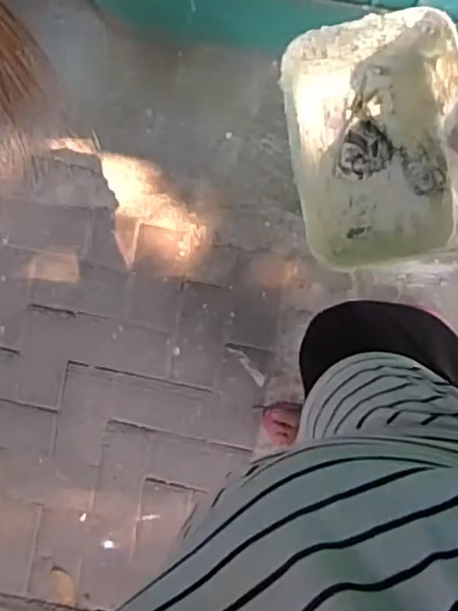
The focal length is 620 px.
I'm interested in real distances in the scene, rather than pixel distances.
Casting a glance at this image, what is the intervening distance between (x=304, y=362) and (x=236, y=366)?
53.4cm

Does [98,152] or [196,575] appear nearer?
[196,575]

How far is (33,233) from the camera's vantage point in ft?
4.311

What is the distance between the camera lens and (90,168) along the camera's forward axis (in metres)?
1.300

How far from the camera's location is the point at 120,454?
1362mm

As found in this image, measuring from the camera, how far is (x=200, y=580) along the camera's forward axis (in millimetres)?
301

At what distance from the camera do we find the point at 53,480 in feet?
4.553

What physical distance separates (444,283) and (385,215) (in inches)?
28.69

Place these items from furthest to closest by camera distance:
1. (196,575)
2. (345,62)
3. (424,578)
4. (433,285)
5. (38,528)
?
(38,528)
(433,285)
(345,62)
(196,575)
(424,578)

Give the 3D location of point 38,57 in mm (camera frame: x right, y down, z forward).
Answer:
(-353, -460, 1134)

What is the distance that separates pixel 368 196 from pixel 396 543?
37.9cm

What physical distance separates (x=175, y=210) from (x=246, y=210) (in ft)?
0.485

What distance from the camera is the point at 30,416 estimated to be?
1.373 meters

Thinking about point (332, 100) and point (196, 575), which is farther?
point (332, 100)

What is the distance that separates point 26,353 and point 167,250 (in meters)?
0.389

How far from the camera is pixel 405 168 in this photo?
0.554 metres

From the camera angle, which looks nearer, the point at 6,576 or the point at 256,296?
the point at 256,296

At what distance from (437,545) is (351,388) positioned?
1.300ft

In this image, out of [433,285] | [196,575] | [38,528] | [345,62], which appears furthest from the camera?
[38,528]

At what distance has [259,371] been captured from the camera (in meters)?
1.299

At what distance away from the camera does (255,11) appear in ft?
3.868

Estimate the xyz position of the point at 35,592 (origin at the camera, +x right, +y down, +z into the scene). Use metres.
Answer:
(-0.450, 0.666, 1.433)

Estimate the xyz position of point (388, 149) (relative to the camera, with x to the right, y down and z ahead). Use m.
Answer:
(0.147, -0.143, 0.567)
